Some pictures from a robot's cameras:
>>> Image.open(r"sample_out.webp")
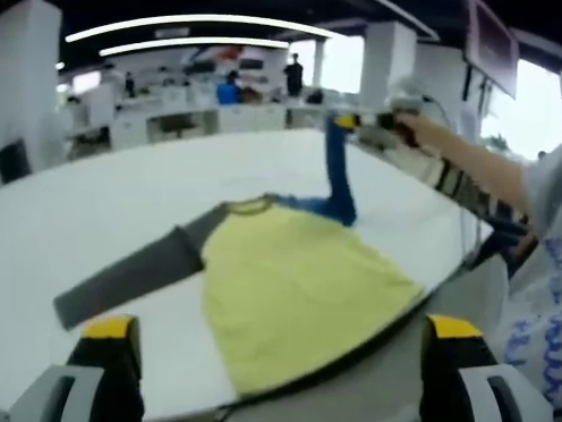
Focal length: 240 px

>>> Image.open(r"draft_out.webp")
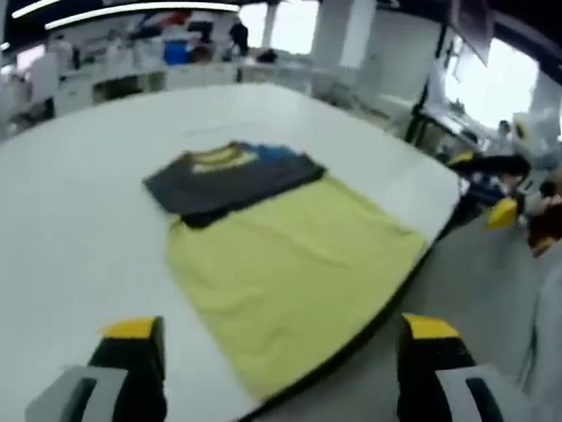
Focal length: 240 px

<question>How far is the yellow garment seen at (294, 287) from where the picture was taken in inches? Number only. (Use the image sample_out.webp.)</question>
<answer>15.4</answer>
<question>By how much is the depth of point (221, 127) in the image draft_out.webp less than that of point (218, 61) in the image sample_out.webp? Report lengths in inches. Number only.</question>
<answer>196.8</answer>
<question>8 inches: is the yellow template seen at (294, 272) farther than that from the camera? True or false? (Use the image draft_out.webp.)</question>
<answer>True</answer>
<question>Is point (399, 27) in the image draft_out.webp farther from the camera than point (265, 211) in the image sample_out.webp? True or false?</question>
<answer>True</answer>
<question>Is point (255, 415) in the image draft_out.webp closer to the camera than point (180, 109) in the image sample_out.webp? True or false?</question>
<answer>True</answer>
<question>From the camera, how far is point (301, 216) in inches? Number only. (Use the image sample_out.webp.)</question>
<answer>23.0</answer>
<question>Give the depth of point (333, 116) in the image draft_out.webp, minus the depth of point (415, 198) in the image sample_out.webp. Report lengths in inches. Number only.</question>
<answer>6.6</answer>
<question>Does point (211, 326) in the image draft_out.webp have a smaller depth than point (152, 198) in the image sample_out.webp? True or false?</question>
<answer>True</answer>
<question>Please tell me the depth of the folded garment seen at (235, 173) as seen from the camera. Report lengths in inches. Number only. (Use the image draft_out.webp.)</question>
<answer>17.3</answer>
